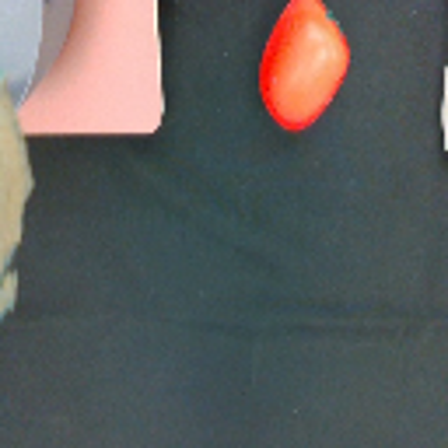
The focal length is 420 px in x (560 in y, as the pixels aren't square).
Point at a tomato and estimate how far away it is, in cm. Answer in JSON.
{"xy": [302, 64], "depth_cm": 28.0}
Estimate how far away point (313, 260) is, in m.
0.36
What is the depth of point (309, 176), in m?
0.34
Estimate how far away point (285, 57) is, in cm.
28.3
